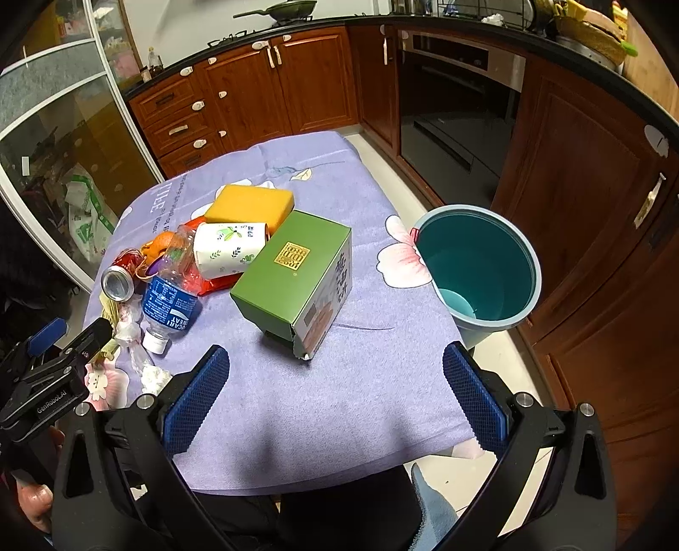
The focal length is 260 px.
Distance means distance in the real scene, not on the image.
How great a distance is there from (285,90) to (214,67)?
419 mm

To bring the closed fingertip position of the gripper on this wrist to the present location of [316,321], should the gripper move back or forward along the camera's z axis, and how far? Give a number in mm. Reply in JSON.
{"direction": "forward", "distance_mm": 77}

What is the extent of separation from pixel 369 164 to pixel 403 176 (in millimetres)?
201

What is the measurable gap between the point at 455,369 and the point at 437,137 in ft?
2.856

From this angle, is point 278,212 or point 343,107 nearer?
point 278,212

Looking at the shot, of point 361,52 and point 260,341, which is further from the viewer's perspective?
point 361,52

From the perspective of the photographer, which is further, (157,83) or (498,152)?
(157,83)

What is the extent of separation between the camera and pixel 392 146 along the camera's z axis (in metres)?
1.121

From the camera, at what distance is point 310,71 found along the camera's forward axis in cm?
108.4

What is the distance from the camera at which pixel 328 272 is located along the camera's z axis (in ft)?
0.625

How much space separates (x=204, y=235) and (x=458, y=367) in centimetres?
26.7

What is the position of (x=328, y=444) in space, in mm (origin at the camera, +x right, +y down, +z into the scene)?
(-7, 152, 196)

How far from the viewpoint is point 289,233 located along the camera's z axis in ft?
0.691

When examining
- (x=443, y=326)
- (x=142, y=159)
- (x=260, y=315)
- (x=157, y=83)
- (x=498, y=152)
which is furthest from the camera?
(x=142, y=159)

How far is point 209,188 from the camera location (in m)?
0.462

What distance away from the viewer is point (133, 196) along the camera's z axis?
4.059 feet

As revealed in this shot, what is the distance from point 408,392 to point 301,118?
1.505 metres

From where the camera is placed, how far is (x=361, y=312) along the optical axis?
0.272m

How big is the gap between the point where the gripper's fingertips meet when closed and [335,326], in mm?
138

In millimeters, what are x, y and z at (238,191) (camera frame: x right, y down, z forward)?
(-139, -116, 339)

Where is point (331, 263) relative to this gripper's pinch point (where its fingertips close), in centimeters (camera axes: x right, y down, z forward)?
(-0.5, -4.4, 6.3)

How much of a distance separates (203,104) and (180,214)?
3.560 ft

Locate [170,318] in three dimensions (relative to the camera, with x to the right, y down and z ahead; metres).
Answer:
(-0.185, 0.050, 0.245)

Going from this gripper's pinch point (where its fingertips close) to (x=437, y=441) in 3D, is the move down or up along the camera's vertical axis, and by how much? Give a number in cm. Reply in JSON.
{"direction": "down", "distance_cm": 11.3}

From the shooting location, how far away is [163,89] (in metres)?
0.876

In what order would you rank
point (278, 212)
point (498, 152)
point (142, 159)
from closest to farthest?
point (278, 212)
point (498, 152)
point (142, 159)

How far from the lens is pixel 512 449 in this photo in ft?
0.141
